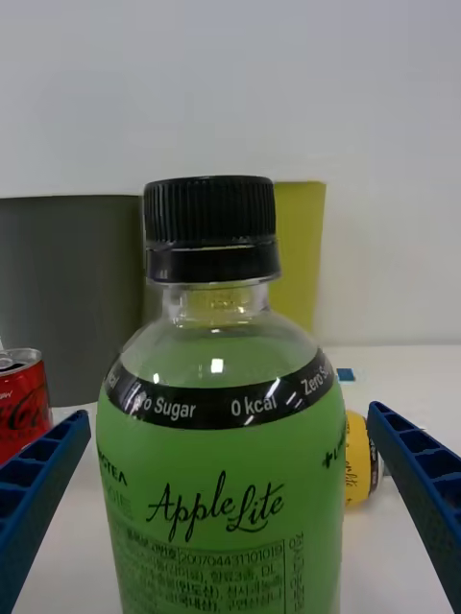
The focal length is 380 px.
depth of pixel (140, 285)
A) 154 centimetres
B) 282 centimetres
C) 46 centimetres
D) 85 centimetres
C) 46 centimetres

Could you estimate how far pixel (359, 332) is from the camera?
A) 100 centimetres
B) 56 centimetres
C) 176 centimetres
B) 56 centimetres

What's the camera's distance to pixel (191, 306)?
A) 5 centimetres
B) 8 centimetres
B) 8 centimetres

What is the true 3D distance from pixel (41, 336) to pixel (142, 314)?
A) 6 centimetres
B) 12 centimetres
B) 12 centimetres

